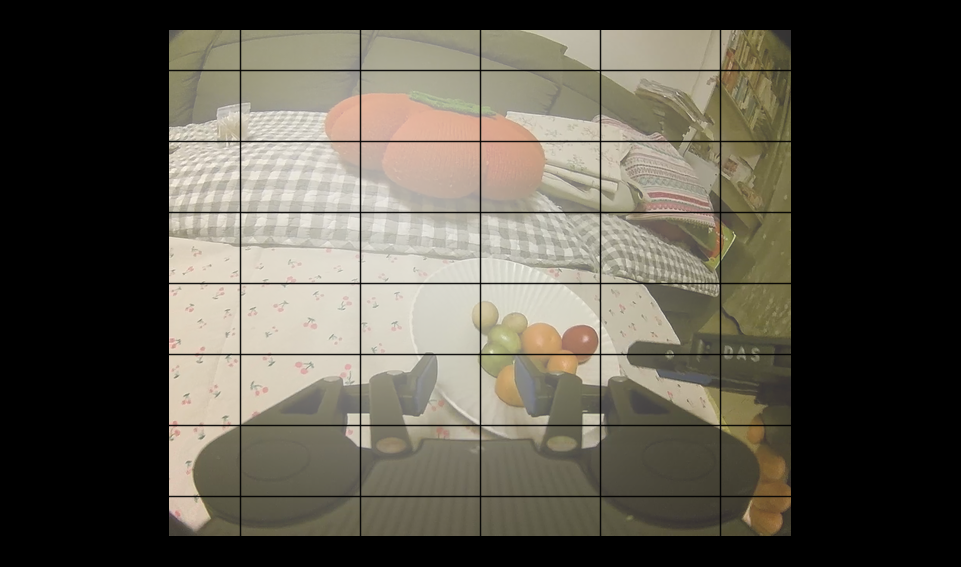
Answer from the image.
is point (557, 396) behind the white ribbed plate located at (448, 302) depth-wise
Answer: Nope
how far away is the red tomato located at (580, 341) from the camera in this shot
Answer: 26.6cm
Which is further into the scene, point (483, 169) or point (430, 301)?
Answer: Point (483, 169)
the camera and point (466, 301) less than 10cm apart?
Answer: Nope
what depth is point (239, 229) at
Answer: 25.9cm
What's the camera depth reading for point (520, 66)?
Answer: 66.4cm
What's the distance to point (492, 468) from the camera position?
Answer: 5.3cm
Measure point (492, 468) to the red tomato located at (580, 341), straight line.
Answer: 23.5cm
